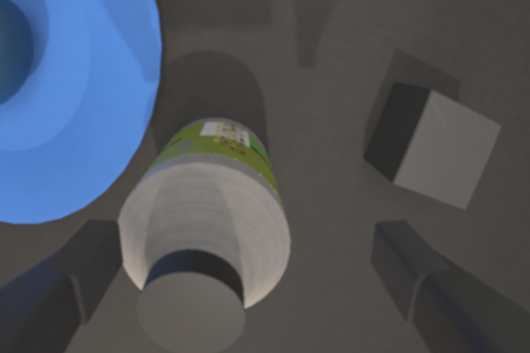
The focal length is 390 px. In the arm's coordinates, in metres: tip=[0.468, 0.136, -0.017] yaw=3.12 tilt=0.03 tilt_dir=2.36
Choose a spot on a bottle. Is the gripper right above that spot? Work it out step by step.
Bottle: at (203, 236)
Spot straight below the gripper: (245, 220)
Gap right in the picture ≈ -0.012 m
Gap up in the picture ≈ -0.001 m
Picture right, in the arm's axes = (cos(yaw), sin(yaw)) = (cos(3.12), sin(3.12)) = (-1.000, 0.022)
Picture up, in the arm's axes = (-sin(yaw), cos(yaw)) = (-0.022, -1.000)
Move = gap right · picture right + gap up · picture up = -0.012 · (-1.000, 0.022) + (-0.001) · (-0.022, -1.000) = (0.012, 0.001) m
Target = tip + move = (0.468, 0.136) + (0.012, 0.001) = (0.480, 0.137) m
Length of the move = √(0.012² + 0.001²) = 0.012 m
Lined up (within 0.02 m)? 0.012 < 0.02, so yes
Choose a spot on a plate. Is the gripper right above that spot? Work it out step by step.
Plate: at (73, 67)
Spot straight below the gripper: (245, 220)
Gap right in the picture ≈ -0.099 m
Gap up in the picture ≈ 0.047 m
Picture right, in the arm's axes = (cos(yaw), sin(yaw)) = (cos(3.12), sin(3.12)) = (-1.000, 0.022)
Picture up, in the arm's axes = (-sin(yaw), cos(yaw)) = (-0.022, -1.000)
Move = gap right · picture right + gap up · picture up = -0.099 · (-1.000, 0.022) + 0.047 · (-0.022, -1.000) = (0.098, -0.049) m
Target = tip + move = (0.468, 0.136) + (0.098, -0.049) = (0.566, 0.087) m
Length of the move = √(0.098² + (-0.049)²) = 0.110 m
Lined up (within 0.02 m)? 0.110 ≥ 0.02, so no
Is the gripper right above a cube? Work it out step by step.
Cube: at (431, 143)
Spot straight below the gripper: (245, 220)
Gap right in the picture ≈ 0.095 m
Gap up in the picture ≈ 0.010 m
Picture right, in the arm's axes = (cos(yaw), sin(yaw)) = (cos(3.12), sin(3.12)) = (-1.000, 0.022)
Picture up, in the arm's axes = (-sin(yaw), cos(yaw)) = (-0.022, -1.000)
Move = gap right · picture right + gap up · picture up = 0.095 · (-1.000, 0.022) + 0.010 · (-0.022, -1.000) = (-0.095, -0.008) m
Target = tip + move = (0.468, 0.136) + (-0.095, -0.008) = (0.373, 0.128) m
Length of the move = √((-0.095)² + (-0.008)²) = 0.095 m
Lined up (within 0.02 m)? 0.095 ≥ 0.02, so no
